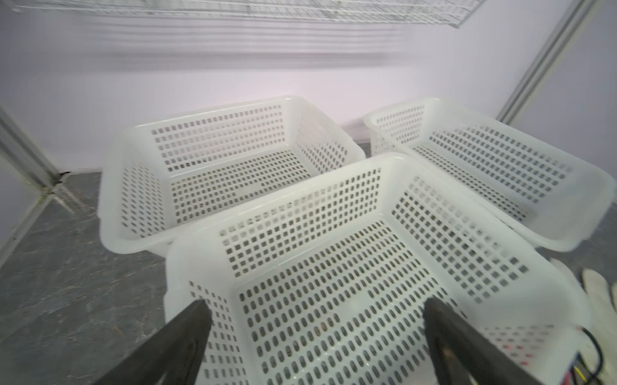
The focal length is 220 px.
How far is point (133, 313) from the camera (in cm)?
27.0
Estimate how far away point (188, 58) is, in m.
0.391
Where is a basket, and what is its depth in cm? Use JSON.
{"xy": [316, 269], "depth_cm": 31.8}
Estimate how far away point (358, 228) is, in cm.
36.8
